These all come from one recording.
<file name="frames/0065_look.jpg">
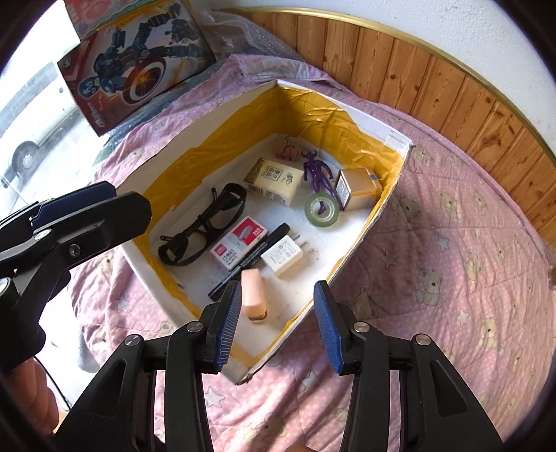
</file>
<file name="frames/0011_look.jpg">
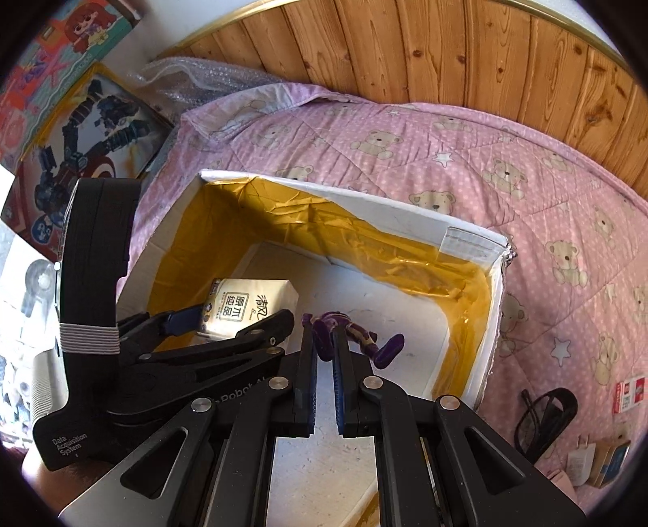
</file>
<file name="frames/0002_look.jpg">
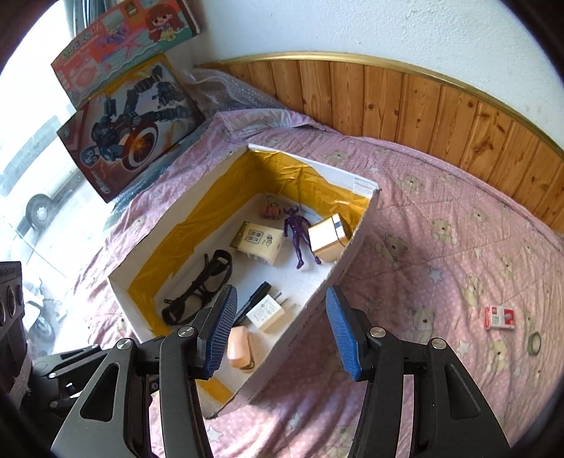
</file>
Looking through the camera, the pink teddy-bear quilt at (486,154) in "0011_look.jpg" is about 25 cm away.
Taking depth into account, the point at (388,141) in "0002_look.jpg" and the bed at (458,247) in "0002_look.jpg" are 33 cm apart.
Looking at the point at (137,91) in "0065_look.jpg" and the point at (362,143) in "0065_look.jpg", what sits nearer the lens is the point at (362,143) in "0065_look.jpg".
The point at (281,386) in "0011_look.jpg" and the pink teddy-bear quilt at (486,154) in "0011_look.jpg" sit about 35 cm from each other.
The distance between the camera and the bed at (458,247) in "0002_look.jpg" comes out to 29 cm.
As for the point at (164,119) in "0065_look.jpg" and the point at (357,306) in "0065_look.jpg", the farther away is the point at (164,119) in "0065_look.jpg".
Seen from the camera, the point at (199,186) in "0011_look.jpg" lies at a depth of 19 cm.
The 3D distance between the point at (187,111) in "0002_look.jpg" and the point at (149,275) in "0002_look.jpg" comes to 59 cm.
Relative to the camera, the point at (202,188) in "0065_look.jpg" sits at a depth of 31 cm.
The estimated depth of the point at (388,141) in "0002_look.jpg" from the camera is 48 cm.
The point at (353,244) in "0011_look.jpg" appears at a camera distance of 18 cm.
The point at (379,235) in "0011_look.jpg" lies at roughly 15 cm from the camera.
